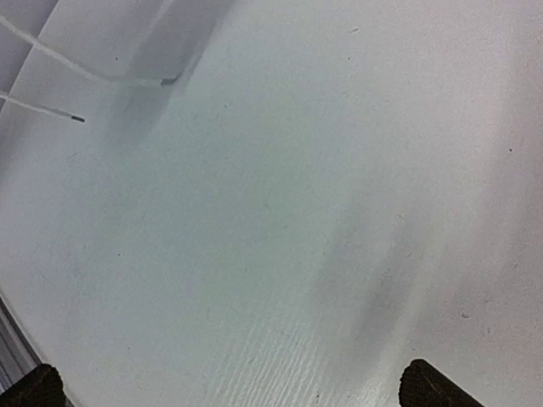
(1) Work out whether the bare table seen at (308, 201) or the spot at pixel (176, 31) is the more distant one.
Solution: spot at pixel (176, 31)
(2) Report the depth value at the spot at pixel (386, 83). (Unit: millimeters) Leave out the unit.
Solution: 233
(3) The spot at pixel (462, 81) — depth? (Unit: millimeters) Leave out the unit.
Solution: 208
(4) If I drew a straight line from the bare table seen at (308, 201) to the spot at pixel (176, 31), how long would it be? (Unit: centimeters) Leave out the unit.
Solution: 23.7
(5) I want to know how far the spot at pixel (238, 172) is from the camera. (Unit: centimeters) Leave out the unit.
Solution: 27.2
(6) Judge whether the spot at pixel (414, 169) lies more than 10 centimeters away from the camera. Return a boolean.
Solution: True
